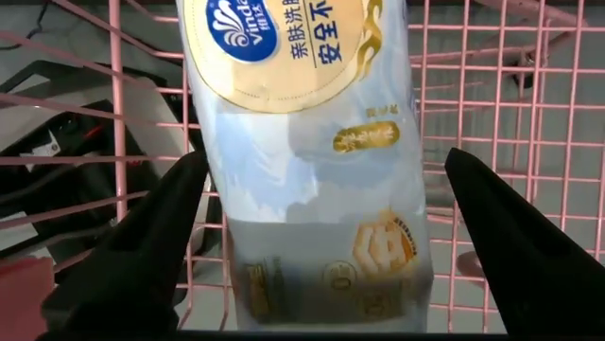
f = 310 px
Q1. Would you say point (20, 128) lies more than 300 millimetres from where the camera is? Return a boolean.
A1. True

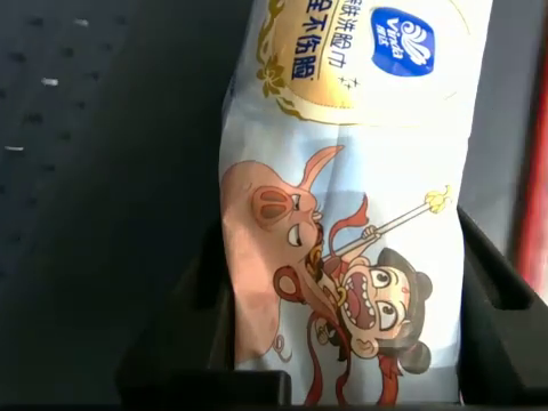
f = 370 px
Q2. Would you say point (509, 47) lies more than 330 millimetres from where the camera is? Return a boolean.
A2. False

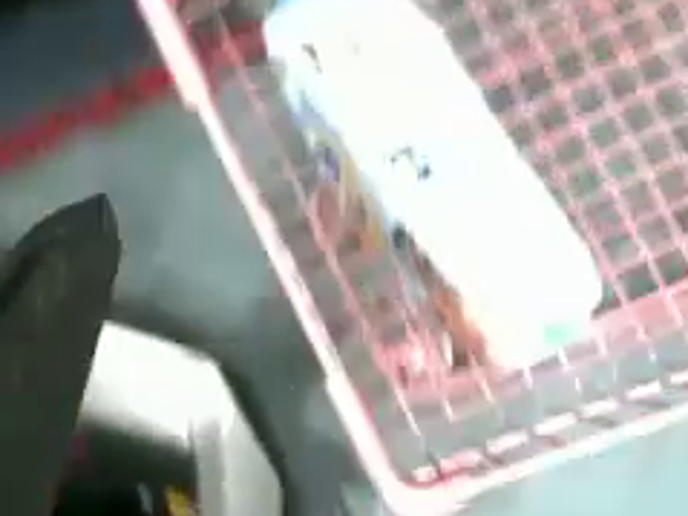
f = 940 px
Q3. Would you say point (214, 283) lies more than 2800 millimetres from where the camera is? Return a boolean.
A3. False

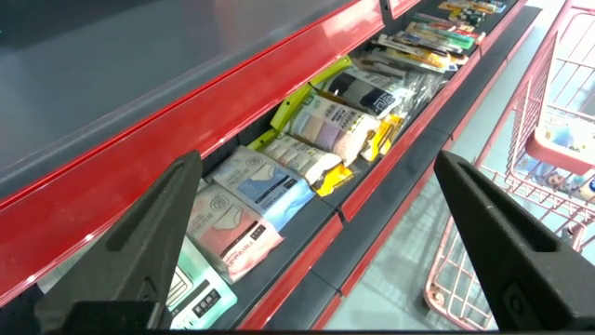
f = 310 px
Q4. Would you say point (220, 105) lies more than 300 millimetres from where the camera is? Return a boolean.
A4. False

